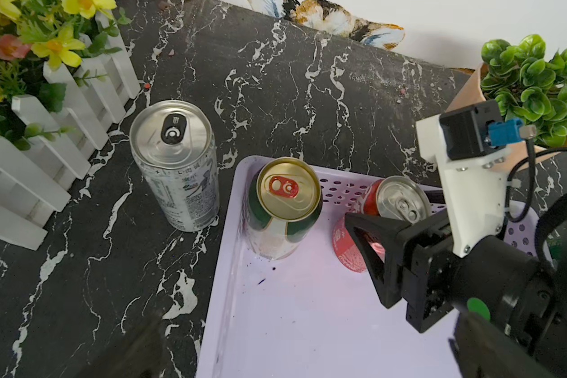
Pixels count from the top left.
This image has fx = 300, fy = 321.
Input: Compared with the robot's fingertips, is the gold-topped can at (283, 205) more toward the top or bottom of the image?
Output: The gold-topped can at (283, 205) is closer to the top edge than the robot's fingertips.
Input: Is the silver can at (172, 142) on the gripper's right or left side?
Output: Pretty sure it's left.
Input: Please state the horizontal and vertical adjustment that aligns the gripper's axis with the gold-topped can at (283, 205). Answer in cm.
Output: It's 2.5 cm to the left and 5.5 cm down.
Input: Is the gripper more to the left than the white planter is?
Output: No.
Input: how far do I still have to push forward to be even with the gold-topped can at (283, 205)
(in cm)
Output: About 14.0 cm along the axis.
